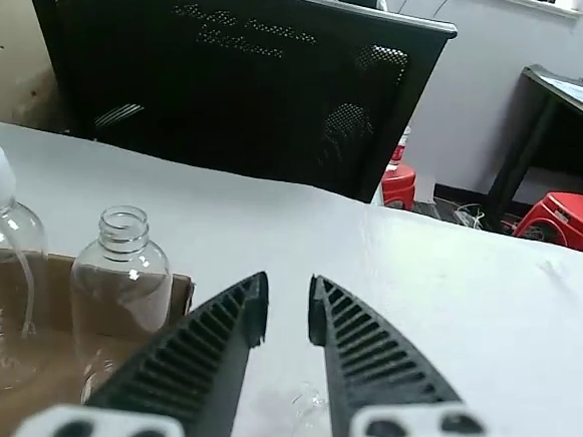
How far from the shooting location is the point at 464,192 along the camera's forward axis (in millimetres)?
2326

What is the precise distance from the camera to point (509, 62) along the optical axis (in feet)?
6.755

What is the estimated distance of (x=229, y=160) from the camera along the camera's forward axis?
27.09 inches

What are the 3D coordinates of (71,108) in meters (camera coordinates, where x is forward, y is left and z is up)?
(0.691, 0.333, 0.167)

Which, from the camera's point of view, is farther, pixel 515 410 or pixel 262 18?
pixel 262 18

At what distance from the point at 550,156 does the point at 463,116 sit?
429 millimetres

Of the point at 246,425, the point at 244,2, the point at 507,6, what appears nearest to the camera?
the point at 246,425

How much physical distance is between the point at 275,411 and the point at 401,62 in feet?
1.409

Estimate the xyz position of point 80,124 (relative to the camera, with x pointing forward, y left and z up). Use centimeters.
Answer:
(70.8, 32.7, 14.6)

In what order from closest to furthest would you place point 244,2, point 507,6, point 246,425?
point 246,425 → point 244,2 → point 507,6

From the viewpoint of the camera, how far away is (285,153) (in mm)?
664

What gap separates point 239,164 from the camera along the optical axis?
27.08 inches

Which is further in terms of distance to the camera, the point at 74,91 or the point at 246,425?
the point at 74,91

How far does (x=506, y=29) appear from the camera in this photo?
6.559ft

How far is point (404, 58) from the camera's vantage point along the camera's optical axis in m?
0.532

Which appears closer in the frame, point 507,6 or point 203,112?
point 203,112

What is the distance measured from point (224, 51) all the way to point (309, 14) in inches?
4.96

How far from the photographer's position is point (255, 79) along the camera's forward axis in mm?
596

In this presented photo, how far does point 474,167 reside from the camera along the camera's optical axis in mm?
2306

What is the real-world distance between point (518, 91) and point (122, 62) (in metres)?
2.013

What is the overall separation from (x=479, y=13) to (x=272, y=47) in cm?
180.5

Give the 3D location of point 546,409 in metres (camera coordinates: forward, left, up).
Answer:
(0.311, -0.176, -0.132)
